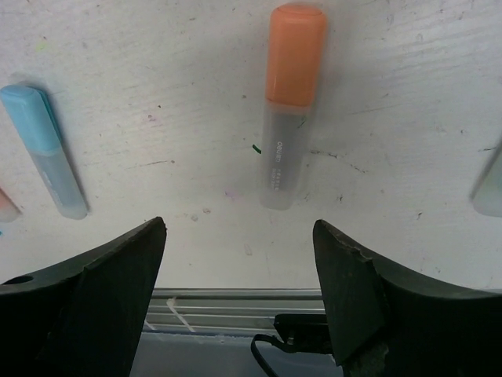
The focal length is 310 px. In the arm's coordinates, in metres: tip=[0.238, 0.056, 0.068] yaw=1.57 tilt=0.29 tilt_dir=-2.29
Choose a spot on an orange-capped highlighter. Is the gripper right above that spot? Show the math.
Orange-capped highlighter: pixel (299, 25)
Where the gripper would land: (261, 162)
Offset right in the image ≈ 0.017 m
Offset up in the image ≈ 0.081 m
Image right, in the arm's axes = (cos(yaw), sin(yaw)) = (cos(1.57), sin(1.57)) = (0.001, 1.000)
Image up, in the arm's axes = (-sin(yaw), cos(yaw)) = (-1.000, 0.001)
Move = offset right × image right + offset up × image up = 0.017 × (0.001, 1.000) + 0.081 × (-1.000, 0.001) = (-0.081, 0.017) m
New position = tip + move = (0.238, 0.056) + (-0.081, 0.017) = (0.157, 0.073) m
Distance to move = √((-0.081)² + 0.017²) = 0.083 m
Lined up (within 0.02 m)? 0.083 ≥ 0.02, so no
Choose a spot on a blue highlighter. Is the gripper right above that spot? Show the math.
Blue highlighter: pixel (25, 102)
Where the gripper would land: (261, 162)
Offset right in the image ≈ -0.143 m
Offset up in the image ≈ 0.033 m
Image right, in the arm's axes = (cos(yaw), sin(yaw)) = (cos(1.57), sin(1.57)) = (0.001, 1.000)
Image up, in the arm's axes = (-sin(yaw), cos(yaw)) = (-1.000, 0.001)
Move = offset right × image right + offset up × image up = -0.143 × (0.001, 1.000) + 0.033 × (-1.000, 0.001) = (-0.033, -0.143) m
New position = tip + move = (0.238, 0.056) + (-0.033, -0.143) = (0.205, -0.087) m
Distance to move = √((-0.033)² + (-0.143)²) = 0.147 m
Lined up (within 0.02 m)? 0.147 ≥ 0.02, so no
